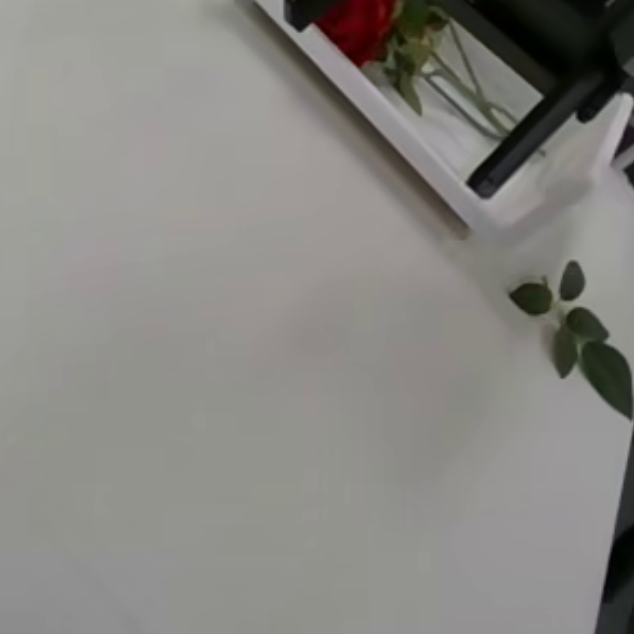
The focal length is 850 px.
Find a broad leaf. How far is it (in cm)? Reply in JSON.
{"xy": [609, 371], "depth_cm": 75.5}
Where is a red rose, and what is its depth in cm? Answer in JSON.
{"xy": [360, 24], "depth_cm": 77.9}
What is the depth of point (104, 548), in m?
0.396
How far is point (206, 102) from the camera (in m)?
0.656
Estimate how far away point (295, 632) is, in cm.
42.7
